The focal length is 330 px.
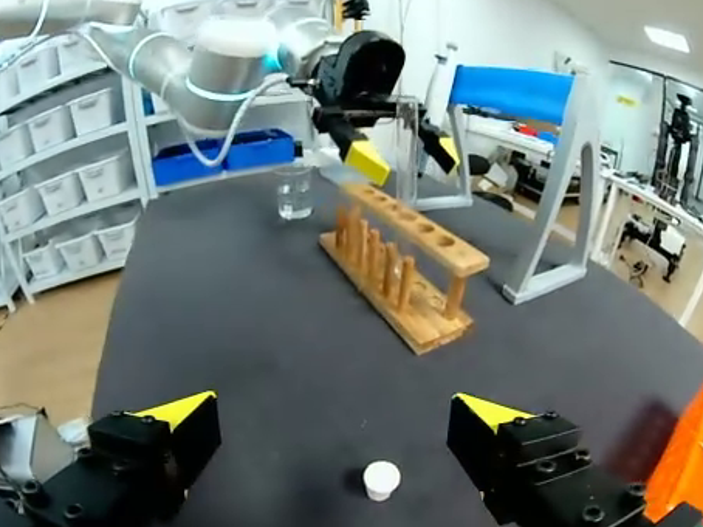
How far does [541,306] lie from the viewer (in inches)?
13.46

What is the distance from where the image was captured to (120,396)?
22.4 cm

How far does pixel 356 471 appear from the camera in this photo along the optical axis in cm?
18.8

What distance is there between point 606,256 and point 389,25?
2.560 metres

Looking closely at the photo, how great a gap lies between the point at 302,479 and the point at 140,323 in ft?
0.854

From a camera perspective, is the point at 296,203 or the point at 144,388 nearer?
the point at 144,388

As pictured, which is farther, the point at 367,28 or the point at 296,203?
the point at 367,28

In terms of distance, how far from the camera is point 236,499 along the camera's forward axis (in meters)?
0.164

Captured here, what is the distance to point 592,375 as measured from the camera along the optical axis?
0.796 ft

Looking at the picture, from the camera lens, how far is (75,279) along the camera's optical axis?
5.727 ft

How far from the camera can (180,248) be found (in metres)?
0.468

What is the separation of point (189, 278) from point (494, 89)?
0.487m

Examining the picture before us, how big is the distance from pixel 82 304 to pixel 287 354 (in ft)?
6.648

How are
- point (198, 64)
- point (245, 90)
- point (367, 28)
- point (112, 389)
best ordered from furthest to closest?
point (367, 28), point (245, 90), point (198, 64), point (112, 389)

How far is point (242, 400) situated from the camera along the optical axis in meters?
0.238

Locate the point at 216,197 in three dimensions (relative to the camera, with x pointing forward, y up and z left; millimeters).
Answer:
(677, 151, 300)

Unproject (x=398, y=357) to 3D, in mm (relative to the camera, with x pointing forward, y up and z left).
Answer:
(282, -83, -43)

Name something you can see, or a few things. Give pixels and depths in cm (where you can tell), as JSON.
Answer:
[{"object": "small glass beaker", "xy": [293, 197]}, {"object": "small white stopper", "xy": [381, 479], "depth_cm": 16.0}]
